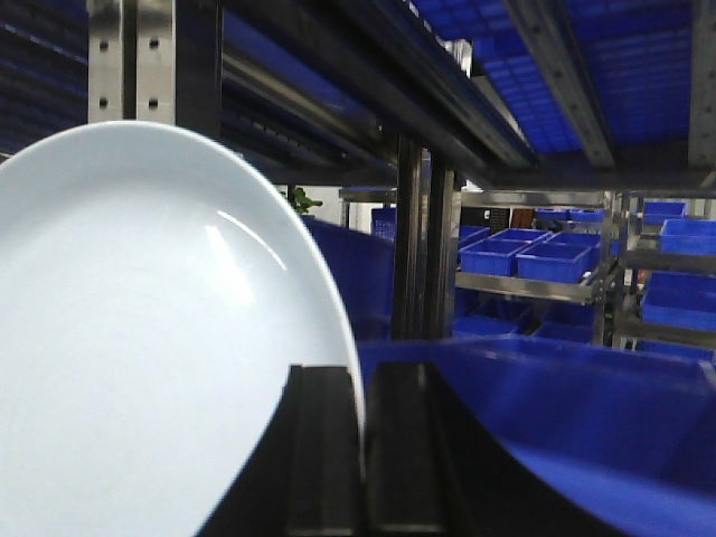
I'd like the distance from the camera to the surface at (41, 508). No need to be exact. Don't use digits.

Eighteen centimetres

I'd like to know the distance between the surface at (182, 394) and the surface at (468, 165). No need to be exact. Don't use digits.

Ninety-three centimetres

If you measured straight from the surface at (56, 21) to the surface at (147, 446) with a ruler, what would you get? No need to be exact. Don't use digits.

Sixty-nine centimetres

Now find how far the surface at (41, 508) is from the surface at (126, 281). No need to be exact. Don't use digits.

Eight centimetres

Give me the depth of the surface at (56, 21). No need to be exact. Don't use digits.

Sixty-nine centimetres

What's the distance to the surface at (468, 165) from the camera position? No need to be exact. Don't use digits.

One hundred five centimetres

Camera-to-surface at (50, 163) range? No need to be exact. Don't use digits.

Nineteen centimetres

